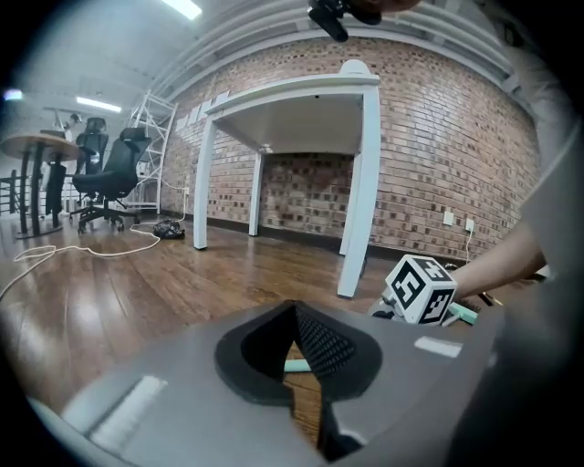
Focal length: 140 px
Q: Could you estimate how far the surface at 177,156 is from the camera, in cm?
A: 148.7cm
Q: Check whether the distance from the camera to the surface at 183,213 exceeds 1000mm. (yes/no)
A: yes
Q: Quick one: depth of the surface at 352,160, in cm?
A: 86.7cm
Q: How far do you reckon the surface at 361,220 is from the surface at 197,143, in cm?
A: 198.2cm
